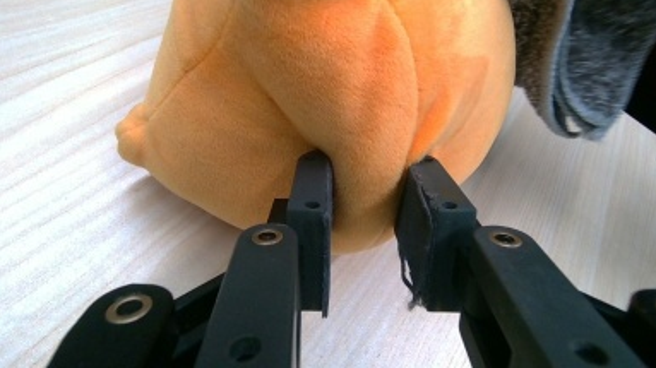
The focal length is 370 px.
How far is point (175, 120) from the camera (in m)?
0.099
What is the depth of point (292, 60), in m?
0.080
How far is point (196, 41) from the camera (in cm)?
9.1
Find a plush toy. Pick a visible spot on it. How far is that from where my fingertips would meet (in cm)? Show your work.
Where the fingertips would meet: at (365, 187), depth: about 11.4 cm
Plush toy: at (348, 96), depth: about 8.2 cm
Forward = object depth - fingertip depth = 8.2 - 11.4 = -3.2 cm
Right of the fingertips: about -0.6 cm
Down from the fingertips: about -2.2 cm
Straight-line distance = sqrt(forward^2 + right^2 + down^2) = sqrt((-3.2)^2 + (-0.6)^2 + (-2.2)^2) = 3.9 cm
